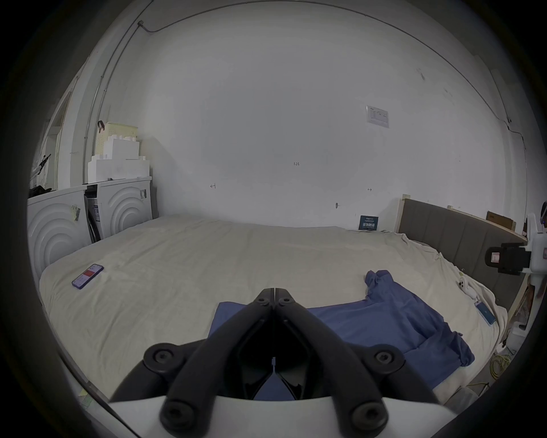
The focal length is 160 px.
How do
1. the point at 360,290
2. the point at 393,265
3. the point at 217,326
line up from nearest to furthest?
the point at 217,326, the point at 360,290, the point at 393,265

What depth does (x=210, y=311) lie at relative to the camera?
35.2cm

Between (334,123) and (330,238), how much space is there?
854 millimetres

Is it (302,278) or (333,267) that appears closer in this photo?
(302,278)

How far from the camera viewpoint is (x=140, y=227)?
0.83 meters

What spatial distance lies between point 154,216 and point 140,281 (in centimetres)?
118.9

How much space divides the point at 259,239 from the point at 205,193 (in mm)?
675

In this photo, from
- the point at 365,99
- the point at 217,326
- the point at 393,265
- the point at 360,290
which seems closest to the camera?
the point at 217,326

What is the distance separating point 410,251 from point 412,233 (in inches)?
11.18

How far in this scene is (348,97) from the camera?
0.95 metres

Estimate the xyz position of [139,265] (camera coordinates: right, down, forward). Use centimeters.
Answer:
(-51.8, 17.6, 46.3)

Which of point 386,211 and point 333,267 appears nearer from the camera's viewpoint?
point 333,267

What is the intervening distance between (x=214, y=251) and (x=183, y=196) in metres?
0.84

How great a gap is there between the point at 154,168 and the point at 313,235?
4.939 ft

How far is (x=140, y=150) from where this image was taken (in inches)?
45.71

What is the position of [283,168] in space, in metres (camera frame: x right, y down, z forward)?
(0.067, -0.371, 1.140)

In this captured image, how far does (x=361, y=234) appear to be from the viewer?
3.348ft

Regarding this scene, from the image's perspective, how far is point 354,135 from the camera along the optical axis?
1.03 m

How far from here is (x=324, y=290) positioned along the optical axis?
0.47 metres

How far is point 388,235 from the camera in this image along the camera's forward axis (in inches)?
39.33

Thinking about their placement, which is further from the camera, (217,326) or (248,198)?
(248,198)

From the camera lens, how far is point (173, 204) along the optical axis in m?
1.27

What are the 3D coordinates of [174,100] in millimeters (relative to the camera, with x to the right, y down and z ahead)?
(-922, -1096, 1031)
